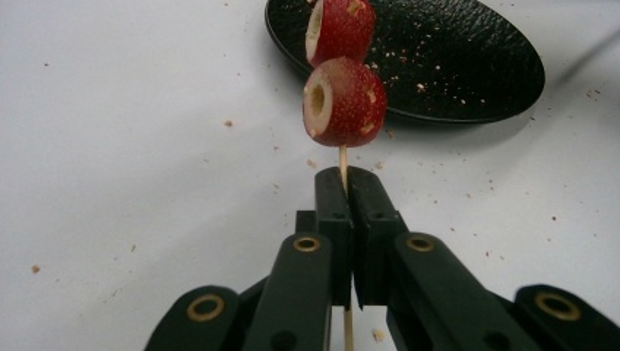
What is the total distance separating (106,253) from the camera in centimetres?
13.0

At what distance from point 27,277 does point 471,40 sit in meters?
0.32

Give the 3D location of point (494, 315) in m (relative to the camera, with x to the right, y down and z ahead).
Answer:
(0.029, 0.022, 0.050)

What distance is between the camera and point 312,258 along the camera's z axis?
0.07 metres

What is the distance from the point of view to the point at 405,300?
67mm

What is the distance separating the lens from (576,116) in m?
0.24

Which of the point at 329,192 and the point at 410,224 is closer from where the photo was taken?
the point at 329,192

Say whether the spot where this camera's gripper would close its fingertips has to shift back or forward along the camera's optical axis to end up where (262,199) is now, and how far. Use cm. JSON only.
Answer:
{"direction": "forward", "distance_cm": 4.4}

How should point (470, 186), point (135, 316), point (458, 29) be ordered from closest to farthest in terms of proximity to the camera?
point (135, 316)
point (470, 186)
point (458, 29)

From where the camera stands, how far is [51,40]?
0.21 m

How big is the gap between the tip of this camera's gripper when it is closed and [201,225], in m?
0.07

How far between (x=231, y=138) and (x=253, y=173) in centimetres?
2.8

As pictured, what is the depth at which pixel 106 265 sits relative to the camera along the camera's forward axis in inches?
5.01

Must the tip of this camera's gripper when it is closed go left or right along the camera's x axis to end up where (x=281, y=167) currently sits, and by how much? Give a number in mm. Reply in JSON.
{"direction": "left", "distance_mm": 25}

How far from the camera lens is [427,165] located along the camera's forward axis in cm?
18.5

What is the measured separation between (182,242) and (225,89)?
0.11 meters

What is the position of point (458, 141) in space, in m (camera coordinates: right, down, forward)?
(0.096, -0.022, 0.202)

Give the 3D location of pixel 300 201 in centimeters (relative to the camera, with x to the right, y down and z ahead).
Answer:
(-0.4, 1.3, 15.8)

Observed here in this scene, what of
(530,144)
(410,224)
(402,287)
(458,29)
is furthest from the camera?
(458,29)

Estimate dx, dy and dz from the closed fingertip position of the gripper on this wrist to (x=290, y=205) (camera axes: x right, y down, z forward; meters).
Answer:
(-0.020, 0.008, 0.043)

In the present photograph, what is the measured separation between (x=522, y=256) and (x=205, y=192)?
159 millimetres

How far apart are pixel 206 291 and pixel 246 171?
108mm

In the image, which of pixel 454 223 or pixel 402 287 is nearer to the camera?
pixel 402 287

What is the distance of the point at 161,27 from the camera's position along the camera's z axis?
23.6 centimetres

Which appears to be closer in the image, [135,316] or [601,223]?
[135,316]

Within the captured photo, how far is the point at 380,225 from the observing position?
0.245 ft

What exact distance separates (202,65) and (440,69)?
172mm
